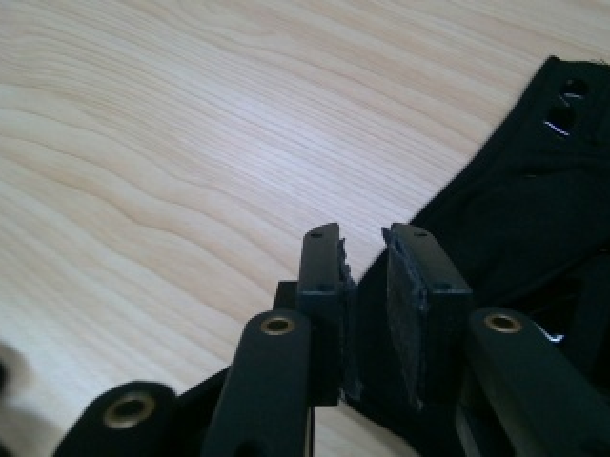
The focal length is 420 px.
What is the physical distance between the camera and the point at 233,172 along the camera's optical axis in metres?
0.20

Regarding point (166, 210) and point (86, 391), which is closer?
point (86, 391)

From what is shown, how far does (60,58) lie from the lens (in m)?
0.25

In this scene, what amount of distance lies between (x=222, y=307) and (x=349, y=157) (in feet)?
0.29

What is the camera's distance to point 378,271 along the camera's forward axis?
16.7cm

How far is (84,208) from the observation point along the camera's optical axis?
20.1 centimetres

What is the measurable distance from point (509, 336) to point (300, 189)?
5.31 inches

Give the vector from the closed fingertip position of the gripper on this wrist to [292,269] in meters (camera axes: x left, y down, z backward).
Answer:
(0.020, 0.011, -0.063)

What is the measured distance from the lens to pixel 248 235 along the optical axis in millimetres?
184

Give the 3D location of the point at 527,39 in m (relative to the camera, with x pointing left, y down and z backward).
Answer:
(-0.116, -0.099, -0.208)

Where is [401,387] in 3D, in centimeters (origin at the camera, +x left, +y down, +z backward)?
(-3.5, 5.8, -14.8)

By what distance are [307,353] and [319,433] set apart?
10.2 centimetres

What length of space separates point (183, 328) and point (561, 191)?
0.16m

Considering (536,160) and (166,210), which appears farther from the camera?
(166,210)

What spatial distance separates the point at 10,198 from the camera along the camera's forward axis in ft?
0.69

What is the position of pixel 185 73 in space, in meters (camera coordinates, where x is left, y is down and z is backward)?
(0.065, -0.085, -0.230)

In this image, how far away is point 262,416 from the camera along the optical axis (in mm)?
51

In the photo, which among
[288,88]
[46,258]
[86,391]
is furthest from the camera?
[288,88]

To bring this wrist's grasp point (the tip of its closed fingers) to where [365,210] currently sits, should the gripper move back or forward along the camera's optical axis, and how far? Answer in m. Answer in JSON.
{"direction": "forward", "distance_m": 0.069}

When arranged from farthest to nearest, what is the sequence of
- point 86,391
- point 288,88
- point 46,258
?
point 288,88 > point 46,258 > point 86,391

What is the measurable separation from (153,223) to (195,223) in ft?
0.07

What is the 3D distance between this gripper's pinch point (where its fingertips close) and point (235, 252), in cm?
8.3

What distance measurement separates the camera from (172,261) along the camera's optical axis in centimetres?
18.4

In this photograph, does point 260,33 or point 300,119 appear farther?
point 260,33

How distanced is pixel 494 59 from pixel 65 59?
9.40 inches

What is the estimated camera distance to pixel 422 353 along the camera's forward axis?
7.3 cm

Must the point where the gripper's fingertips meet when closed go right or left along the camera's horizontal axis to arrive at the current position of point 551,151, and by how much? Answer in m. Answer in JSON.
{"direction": "right", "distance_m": 0.089}
